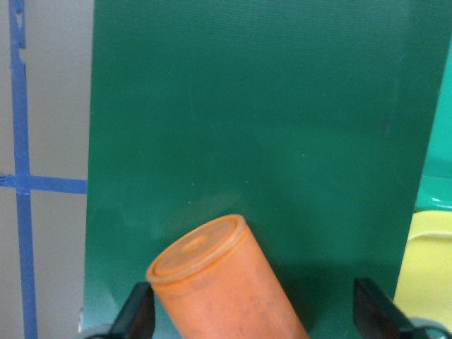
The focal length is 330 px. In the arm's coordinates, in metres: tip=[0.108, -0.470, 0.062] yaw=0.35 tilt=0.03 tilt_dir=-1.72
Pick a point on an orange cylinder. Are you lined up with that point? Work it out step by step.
Orange cylinder: at (214, 282)
Going straight down, the gripper lands at: (251, 287)
Offset right in the picture ≈ -0.016 m
Offset up in the picture ≈ 0.021 m
Picture right, in the arm's axes = (cos(yaw), sin(yaw)) = (cos(0.35), sin(0.35)) = (0.939, 0.343)
Picture up, in the arm's axes = (-sin(yaw), cos(yaw)) = (-0.343, 0.939)
Move = offset right × picture right + offset up × picture up = -0.016 × (0.939, 0.343) + 0.021 × (-0.343, 0.939) = (-0.022, 0.014) m
New position = tip + move = (0.108, -0.470) + (-0.022, 0.014) = (0.086, -0.456) m
Length of the move = √((-0.022)² + 0.014²) = 0.026 m
Lined up (within 0.02 m)? 0.026 ≥ 0.02, so no
